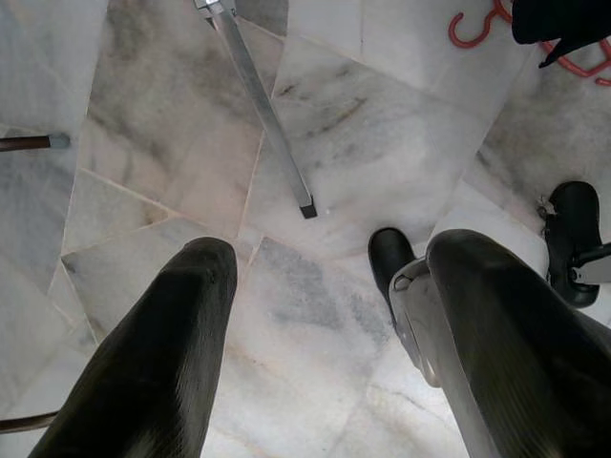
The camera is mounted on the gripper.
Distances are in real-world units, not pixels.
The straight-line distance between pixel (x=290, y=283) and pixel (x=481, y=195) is 0.338 m.
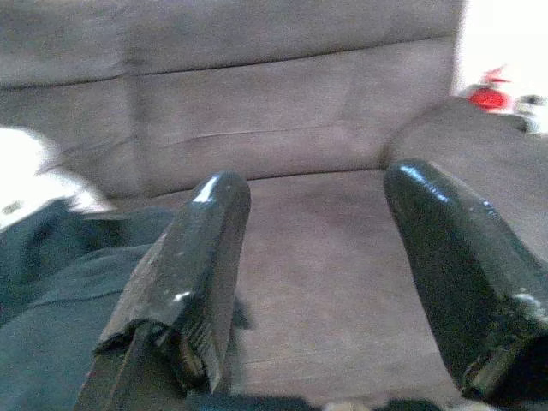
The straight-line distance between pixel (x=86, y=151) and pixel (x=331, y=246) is 0.698 m.
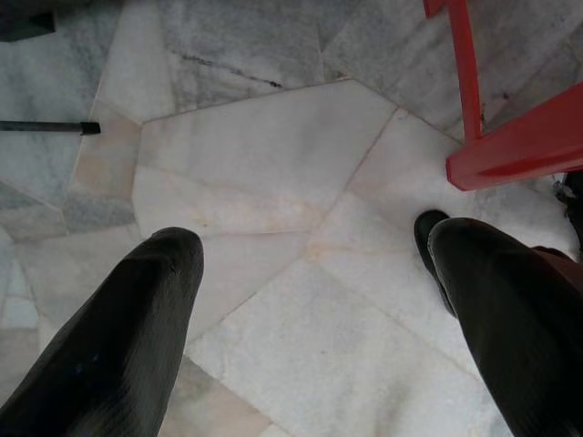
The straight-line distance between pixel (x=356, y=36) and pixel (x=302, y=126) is 0.171 m.
